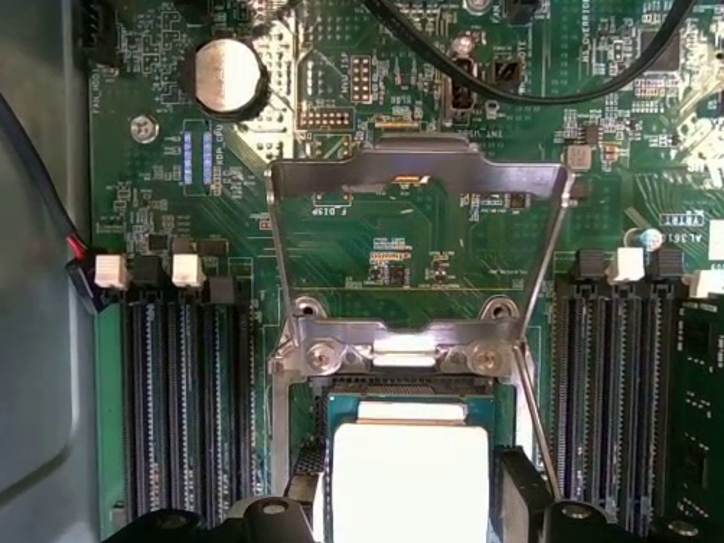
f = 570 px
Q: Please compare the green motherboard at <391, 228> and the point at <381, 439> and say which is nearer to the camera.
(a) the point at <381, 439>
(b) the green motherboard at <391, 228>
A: (a) the point at <381, 439>
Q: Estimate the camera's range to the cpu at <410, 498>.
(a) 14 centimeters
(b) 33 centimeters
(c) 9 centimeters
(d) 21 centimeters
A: (a) 14 centimeters
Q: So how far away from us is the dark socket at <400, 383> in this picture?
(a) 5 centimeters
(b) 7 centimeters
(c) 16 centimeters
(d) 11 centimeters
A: (c) 16 centimeters
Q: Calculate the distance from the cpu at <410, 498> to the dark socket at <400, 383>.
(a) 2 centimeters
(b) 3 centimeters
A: (b) 3 centimeters
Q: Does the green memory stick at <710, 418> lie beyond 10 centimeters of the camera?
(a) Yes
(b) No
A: (a) Yes
